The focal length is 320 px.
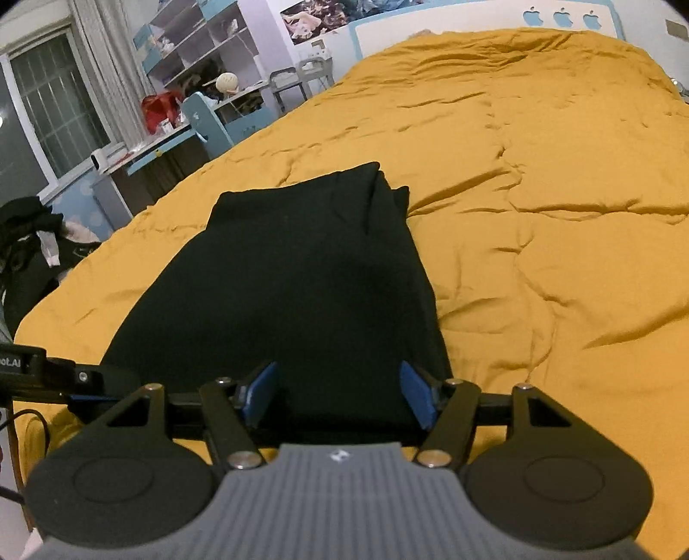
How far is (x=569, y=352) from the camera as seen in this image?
6.27 inches

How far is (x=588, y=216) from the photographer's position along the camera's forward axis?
0.779ft

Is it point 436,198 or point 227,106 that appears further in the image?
point 227,106

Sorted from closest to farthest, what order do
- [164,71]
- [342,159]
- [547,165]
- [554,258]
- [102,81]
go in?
[554,258] → [547,165] → [342,159] → [102,81] → [164,71]

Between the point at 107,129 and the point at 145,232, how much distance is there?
8.582 ft

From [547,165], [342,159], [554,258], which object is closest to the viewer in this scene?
[554,258]

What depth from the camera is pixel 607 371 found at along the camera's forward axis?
13.7 cm

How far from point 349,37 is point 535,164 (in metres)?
1.96

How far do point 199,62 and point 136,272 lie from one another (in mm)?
2577

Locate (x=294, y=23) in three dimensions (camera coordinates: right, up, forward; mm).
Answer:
(-332, 1865, 1677)

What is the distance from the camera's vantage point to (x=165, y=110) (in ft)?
6.91

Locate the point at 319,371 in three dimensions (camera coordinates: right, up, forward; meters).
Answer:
(-0.012, -0.046, 0.176)

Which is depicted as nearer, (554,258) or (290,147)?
(554,258)

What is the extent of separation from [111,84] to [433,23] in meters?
2.61

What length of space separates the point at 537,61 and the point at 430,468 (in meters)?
1.61

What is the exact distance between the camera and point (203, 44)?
183.0 cm

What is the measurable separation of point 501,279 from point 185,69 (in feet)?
9.83

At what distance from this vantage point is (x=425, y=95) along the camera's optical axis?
925 millimetres

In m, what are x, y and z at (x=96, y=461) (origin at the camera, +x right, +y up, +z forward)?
(-0.054, -0.038, 0.047)

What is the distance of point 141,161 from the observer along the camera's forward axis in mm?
1771

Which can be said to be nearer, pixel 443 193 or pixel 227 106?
pixel 443 193

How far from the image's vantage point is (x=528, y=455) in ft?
0.18

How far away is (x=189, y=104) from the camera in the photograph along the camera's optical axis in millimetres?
1131
